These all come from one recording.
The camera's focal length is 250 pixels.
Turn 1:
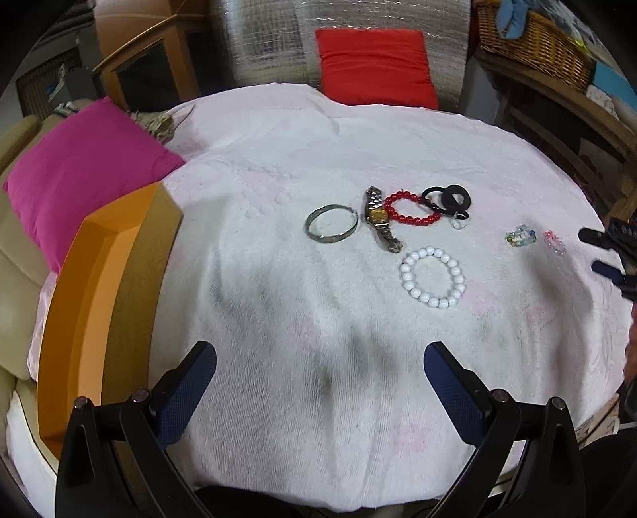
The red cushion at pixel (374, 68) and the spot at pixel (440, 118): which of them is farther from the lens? red cushion at pixel (374, 68)
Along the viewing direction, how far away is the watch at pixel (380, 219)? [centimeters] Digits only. 26.9
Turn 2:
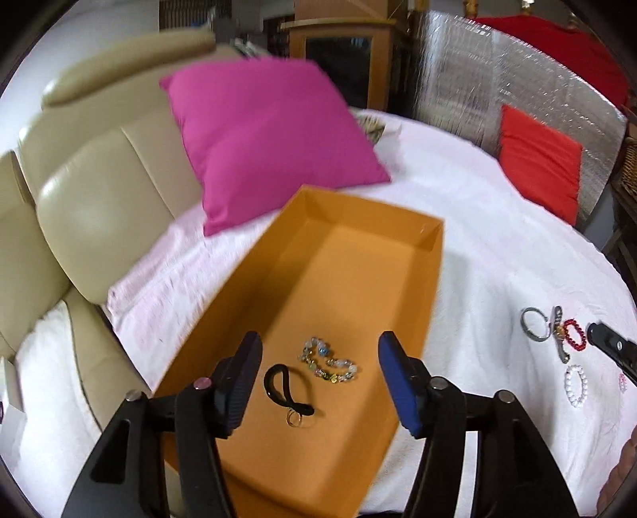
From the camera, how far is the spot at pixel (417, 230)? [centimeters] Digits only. 30.5
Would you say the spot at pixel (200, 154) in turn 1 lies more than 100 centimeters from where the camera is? No.
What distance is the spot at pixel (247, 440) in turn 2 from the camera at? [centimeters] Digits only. 19.5
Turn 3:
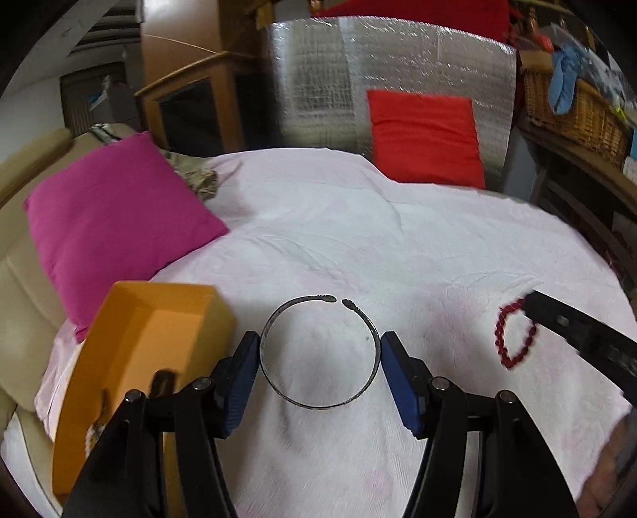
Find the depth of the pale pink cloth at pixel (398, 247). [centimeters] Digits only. 38.3
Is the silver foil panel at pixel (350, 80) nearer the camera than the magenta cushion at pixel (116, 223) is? No.
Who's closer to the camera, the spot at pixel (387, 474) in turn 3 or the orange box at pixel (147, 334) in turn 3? spot at pixel (387, 474) in turn 3
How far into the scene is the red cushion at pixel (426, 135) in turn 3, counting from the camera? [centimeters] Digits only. 66.9
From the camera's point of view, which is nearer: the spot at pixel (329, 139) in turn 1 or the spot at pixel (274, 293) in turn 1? spot at pixel (274, 293) in turn 1
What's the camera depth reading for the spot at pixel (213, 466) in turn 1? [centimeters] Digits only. 15.1
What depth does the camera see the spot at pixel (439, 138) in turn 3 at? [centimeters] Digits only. 66.0
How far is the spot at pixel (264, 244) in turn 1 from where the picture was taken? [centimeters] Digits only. 26.8
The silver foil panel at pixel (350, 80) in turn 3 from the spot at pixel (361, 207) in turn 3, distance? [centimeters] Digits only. 64.8
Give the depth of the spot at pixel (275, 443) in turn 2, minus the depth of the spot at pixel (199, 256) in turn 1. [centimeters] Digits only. -7.0
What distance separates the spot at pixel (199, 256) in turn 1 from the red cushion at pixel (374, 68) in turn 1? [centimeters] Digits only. 81.9
